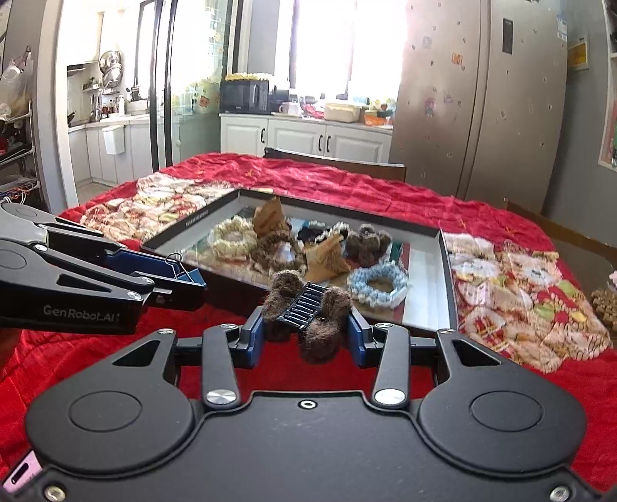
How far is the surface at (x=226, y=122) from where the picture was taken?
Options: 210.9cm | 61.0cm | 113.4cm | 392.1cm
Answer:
210.9cm
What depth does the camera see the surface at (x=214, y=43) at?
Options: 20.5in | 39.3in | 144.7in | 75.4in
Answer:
75.4in
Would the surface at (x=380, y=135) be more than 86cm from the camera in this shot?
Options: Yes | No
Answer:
Yes
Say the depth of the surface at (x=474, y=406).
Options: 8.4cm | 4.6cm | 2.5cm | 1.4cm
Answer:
4.6cm
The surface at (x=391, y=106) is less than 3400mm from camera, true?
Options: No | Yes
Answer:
Yes
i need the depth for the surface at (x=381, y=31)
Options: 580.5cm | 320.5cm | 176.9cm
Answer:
176.9cm
